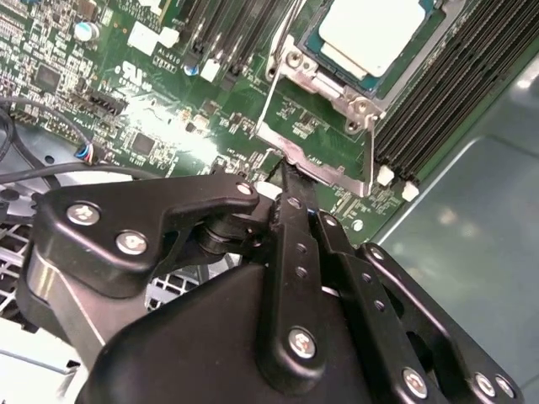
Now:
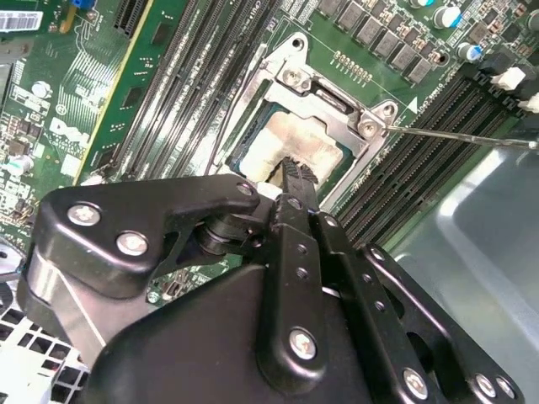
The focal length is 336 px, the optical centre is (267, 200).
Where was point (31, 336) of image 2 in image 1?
hidden
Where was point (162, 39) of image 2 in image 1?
out of view
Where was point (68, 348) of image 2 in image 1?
hidden
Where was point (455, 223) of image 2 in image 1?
[535, 94]
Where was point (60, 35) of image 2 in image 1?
out of view
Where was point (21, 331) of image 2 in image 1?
hidden
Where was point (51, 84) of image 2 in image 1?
out of view
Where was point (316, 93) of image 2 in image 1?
out of view
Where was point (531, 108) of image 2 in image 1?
out of view
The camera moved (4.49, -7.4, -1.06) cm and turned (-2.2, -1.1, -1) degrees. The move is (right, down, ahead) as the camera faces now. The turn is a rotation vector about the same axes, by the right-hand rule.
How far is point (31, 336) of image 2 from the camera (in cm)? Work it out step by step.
Match in image 1: hidden, so can't triangulate
Estimated depth ≈ 23.2 cm
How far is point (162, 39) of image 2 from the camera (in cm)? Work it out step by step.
Match in image 1: out of view, so can't triangulate
Estimated depth ≈ 13.8 cm
